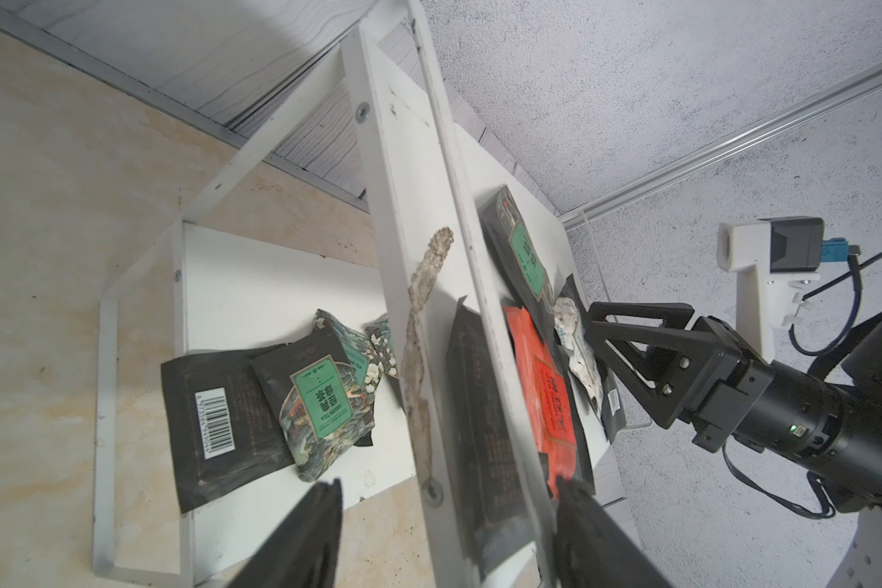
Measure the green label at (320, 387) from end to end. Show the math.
Real size ~ 4.8 cm
Opposite edges: (311, 365), (337, 428)
Apparent size = sqrt((337 - 311)**2 + (428 - 365)**2) = 68 px
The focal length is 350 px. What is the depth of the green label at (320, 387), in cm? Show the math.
Depth = focal length * real size / apparent size = 350 * 4.8 / 68 = 24.7 cm
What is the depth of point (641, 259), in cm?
79.2
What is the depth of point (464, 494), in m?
0.10
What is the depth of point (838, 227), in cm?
61.6
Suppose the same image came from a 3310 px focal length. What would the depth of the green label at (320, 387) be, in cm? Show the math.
Depth = focal length * real size / apparent size = 3310 * 4.8 / 68 = 233.6 cm
